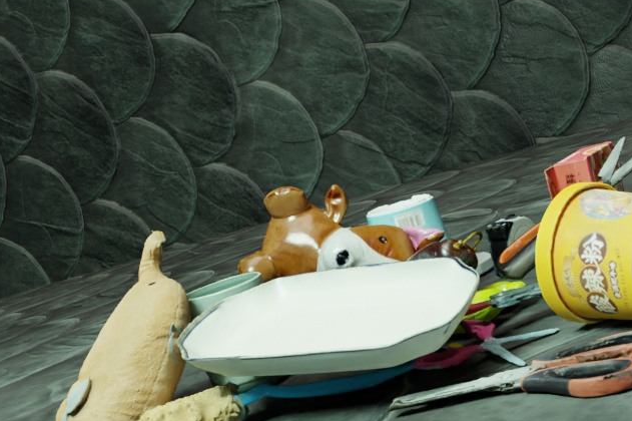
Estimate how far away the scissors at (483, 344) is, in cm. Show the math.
Opposite edges: (413, 365), (558, 329)
Actual size across the line of sight ≈ 12.6 cm
Size in pixels = √((558 − 413)² + (365 − 329)²) = 149 px
Focal length ≈ 920 px
Distance from the camera = focal length × actual size / size in pixels = 920 × 12.6 / 149 = 77.8 cm
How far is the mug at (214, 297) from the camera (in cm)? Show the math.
Opposite edges: (239, 273), (239, 393)
Actual size across the line of sight ≈ 11.7 cm
Size in pixels = 393 − 273 = 120 px
Distance from the camera = focal length × actual size / size in pixels = 920 × 11.7 / 120 = 89.7 cm
